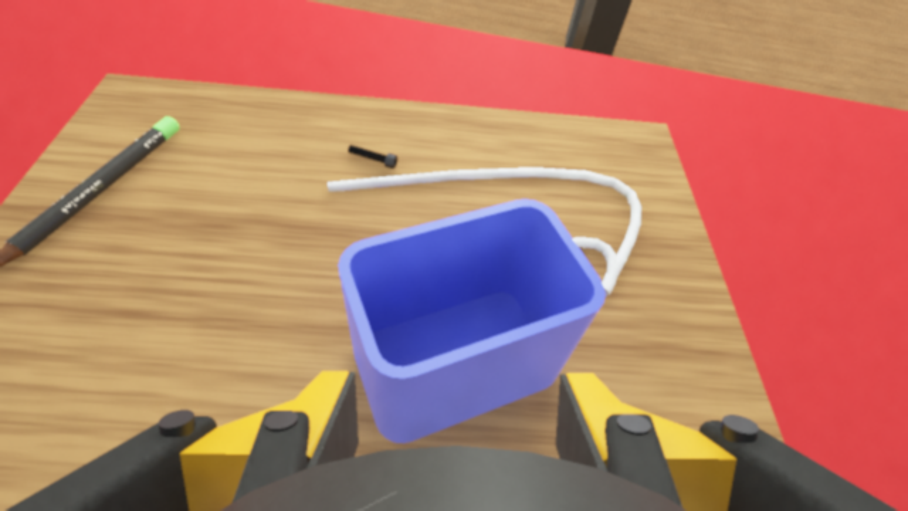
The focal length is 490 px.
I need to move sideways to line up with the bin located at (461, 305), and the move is 2 millimetres right.
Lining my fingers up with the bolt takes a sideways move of 53 millimetres left.
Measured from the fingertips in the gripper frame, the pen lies 205 millimetres left, 16 millimetres up and 185 millimetres forward.
